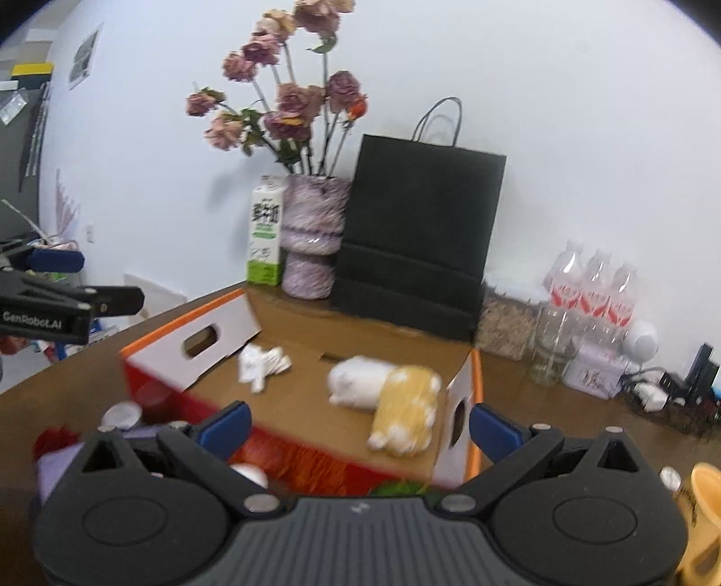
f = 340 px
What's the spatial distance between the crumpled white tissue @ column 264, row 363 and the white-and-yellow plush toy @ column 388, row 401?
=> 0.157 m.
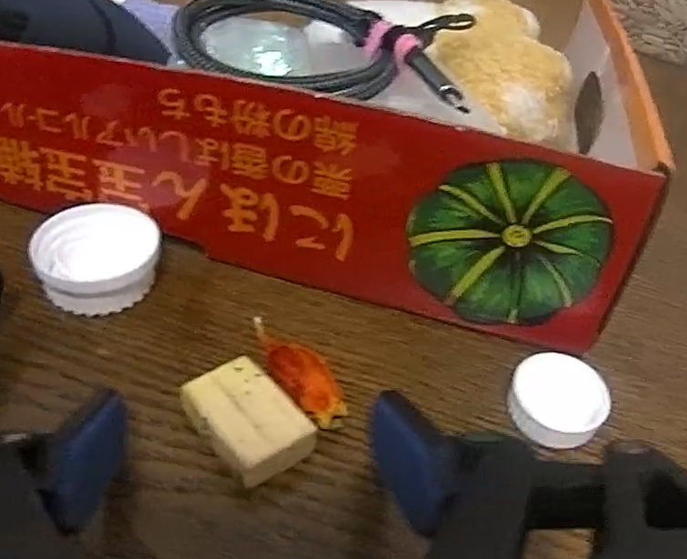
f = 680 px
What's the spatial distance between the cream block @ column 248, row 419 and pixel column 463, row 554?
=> 0.102 m.
